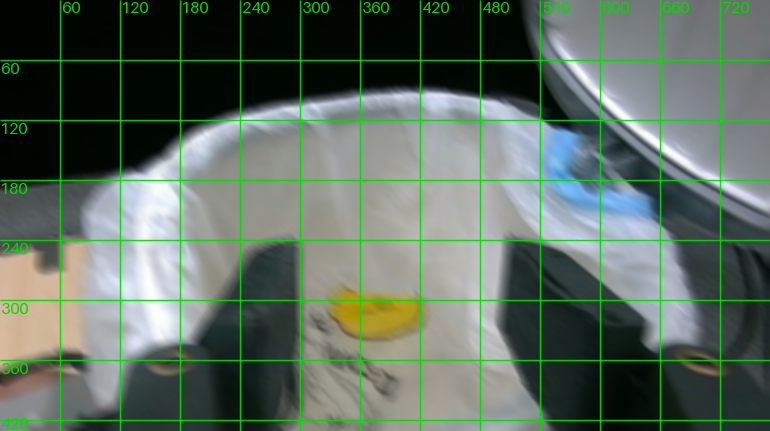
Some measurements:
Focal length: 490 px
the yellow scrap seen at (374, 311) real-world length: 57 mm
